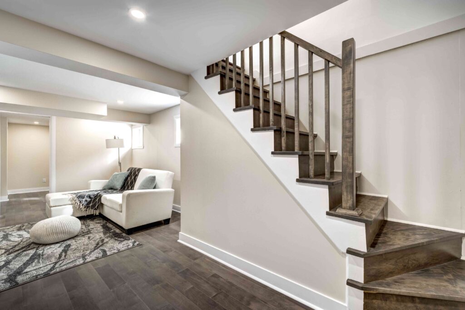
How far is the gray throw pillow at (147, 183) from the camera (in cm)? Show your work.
Edges: (137, 186), (155, 186)
Real size ≈ 32.6 cm
Size in pixels = 155 − 137 = 18 px
Focal length ≈ 200 px
Distance from the camera = focal length × real size / size in pixels = 200 × 32.6 / 18 = 362.2 cm
